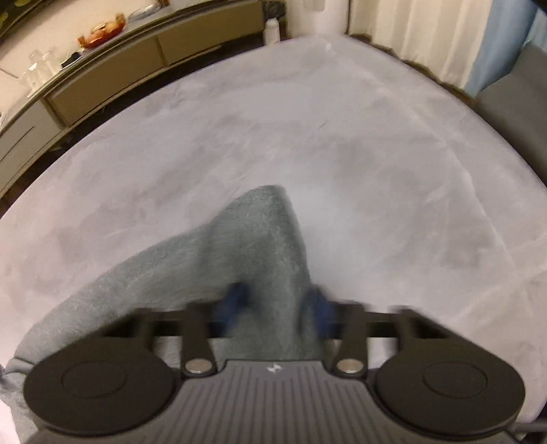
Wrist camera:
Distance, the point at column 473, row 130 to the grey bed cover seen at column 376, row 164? 21.3cm
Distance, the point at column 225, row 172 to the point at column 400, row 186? 18.2cm
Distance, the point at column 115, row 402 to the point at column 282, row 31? 173.4cm
